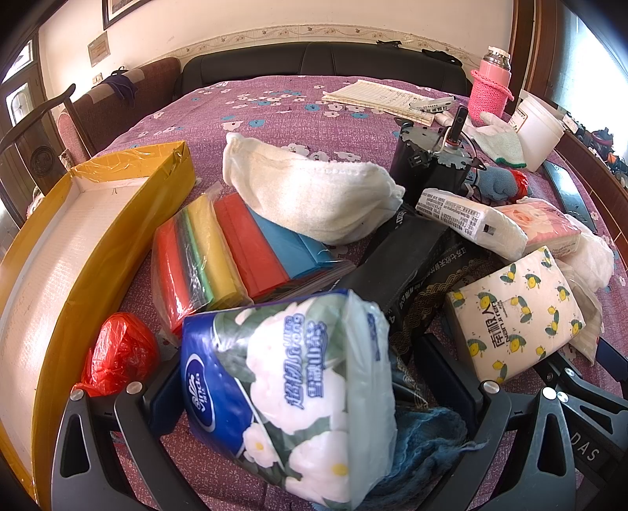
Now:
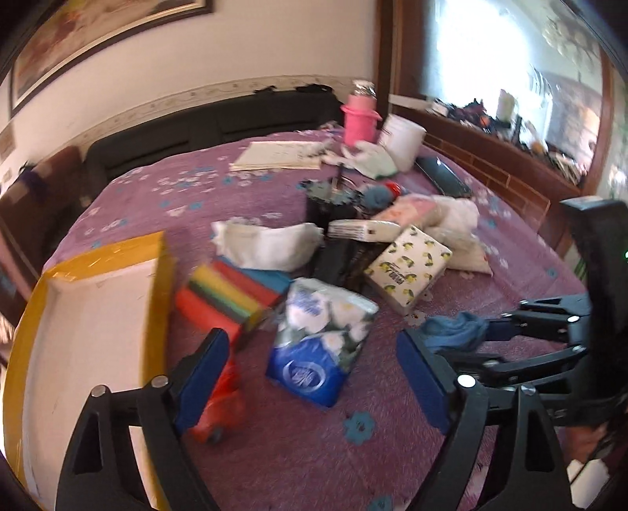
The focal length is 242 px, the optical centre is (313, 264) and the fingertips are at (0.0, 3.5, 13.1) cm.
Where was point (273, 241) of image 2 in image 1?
[307, 183]
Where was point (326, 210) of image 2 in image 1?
[422, 164]
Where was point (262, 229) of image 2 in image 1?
[297, 159]
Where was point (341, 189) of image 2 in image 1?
[453, 147]
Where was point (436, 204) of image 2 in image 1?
[576, 229]
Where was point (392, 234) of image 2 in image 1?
[516, 247]
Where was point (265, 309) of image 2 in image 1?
[243, 300]
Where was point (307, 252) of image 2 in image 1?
[365, 221]
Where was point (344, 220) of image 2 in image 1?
[448, 193]
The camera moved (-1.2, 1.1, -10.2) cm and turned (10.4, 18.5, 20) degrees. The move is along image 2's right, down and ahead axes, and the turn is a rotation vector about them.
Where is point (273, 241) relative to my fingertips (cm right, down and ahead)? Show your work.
In image 1: (307, 183)
Lens distortion: small
Corrected for the turn = (307, 183) rotated by (-10.4, -18.5, -20) degrees = (207, 246)
Shift in x = 207 − 273 = -66 px
Pixels from centre = 207 − 313 = -106 px
Depth = (focal length × move right − pixels from centre × move ahead) / shift = (242 × (-1.2) − (-106) × (-10.2)) / (-66) = (-290.4 − 1081.2) / (-66) = -1371.6 / (-66) = 20.8 cm
Right of the camera = (x − centre x) × depth / focal length = (273 − 313) × 20.8 / 242 = -3.4 cm
Down from the camera = (y − centre y) × depth / focal length = (241 − 264) × 20.8 / 242 = -2.0 cm
Offset = (right, down, depth) − fingertips = (-3.4, -2.0, 20.8) − (0.0, 3.5, 13.1) = (-3.4, -5.5, 7.7) cm
If I closed now, would that point be between the fingertips? no
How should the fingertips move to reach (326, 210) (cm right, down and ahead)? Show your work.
In image 1: (422, 164)
Lens distortion: too large to triangulate
Depth ≈ 26.0 cm
Right of the camera = (x − centre x) × depth / focal length = (326 − 313) × 26.0 / 242 = 1.4 cm
Down from the camera = (y − centre y) × depth / focal length = (210 − 264) × 26.0 / 242 = -5.8 cm
Offset = (right, down, depth) − fingertips = (1.4, -5.8, 26.0) − (0.0, 3.5, 13.1) = (1.4, -9.3, 12.9) cm
If I closed now, would that point be between the fingertips? no
